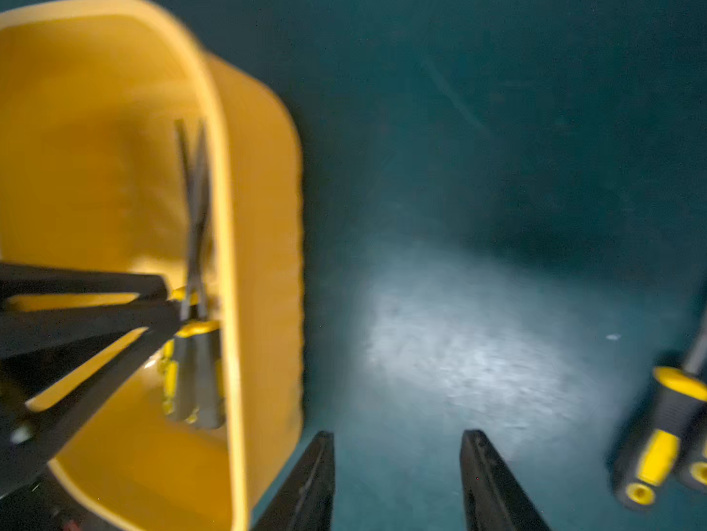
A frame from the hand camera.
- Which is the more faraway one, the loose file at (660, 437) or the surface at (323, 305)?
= surface at (323, 305)
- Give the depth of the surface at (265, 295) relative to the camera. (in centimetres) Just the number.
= 15.6
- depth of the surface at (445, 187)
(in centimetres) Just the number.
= 15.7
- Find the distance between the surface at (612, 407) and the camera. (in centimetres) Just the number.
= 13.9
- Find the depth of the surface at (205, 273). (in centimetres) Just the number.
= 21.6
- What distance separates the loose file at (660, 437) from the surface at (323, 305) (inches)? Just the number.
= 6.6
